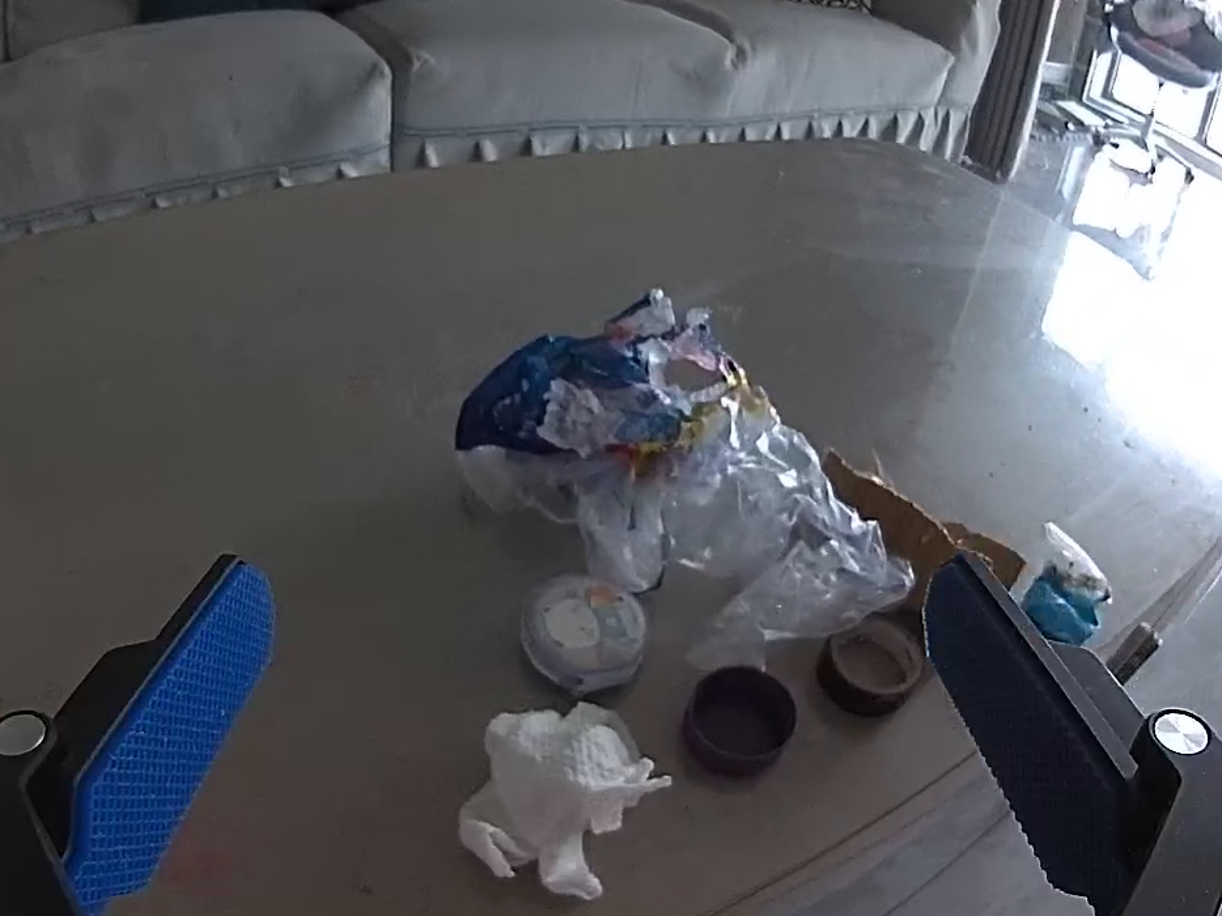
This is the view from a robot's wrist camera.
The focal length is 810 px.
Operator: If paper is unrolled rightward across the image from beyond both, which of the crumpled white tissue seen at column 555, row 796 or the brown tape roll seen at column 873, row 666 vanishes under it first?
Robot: The crumpled white tissue.
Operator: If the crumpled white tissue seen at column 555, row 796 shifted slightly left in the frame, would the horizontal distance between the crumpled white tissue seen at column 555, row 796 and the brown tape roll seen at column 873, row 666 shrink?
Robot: No.
